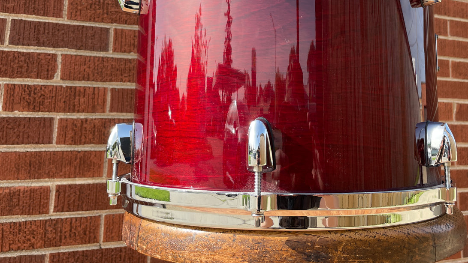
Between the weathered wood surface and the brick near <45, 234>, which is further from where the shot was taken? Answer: the brick
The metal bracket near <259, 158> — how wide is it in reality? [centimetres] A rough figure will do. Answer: 3 centimetres
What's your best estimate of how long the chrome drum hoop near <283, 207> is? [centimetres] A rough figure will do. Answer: 34 centimetres
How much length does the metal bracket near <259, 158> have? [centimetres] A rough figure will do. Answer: 11 centimetres
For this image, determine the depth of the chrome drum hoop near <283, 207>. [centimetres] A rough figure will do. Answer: 58 centimetres
